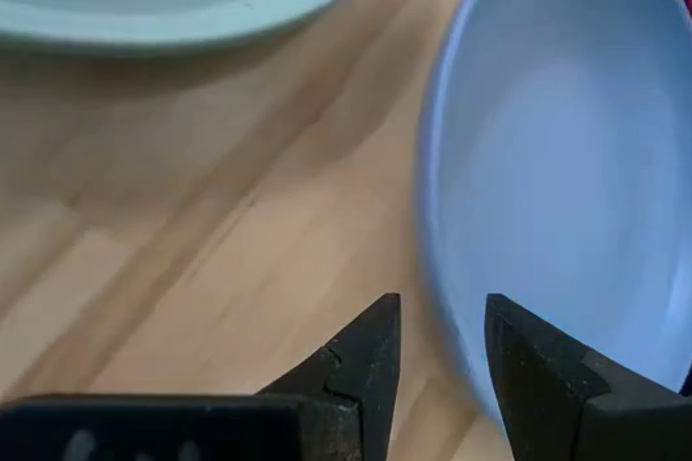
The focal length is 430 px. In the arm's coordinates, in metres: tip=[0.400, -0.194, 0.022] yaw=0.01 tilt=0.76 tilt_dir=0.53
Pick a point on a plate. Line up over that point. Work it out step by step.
Plate: at (569, 146)
Going straight down, the gripper lands at: (442, 312)
Gap right in the image ≈ 0.088 m
Gap up in the image ≈ 0.058 m
Image right, in the arm's axes = (cos(yaw), sin(yaw)) = (cos(0.01), sin(0.01)) = (1.000, 0.010)
Image up, in the arm's axes = (-sin(yaw), cos(yaw)) = (-0.010, 1.000)
Move = gap right × image right + gap up × image up = 0.088 × (1.000, 0.010) + 0.058 × (-0.010, 1.000) = (0.087, 0.059) m
New position = tip + move = (0.400, -0.194) + (0.087, 0.059) = (0.487, -0.135) m
Length of the move = √(0.087² + 0.059²) = 0.105 m
Already lined up (within 0.02 m)? 0.105 ≥ 0.02, so no
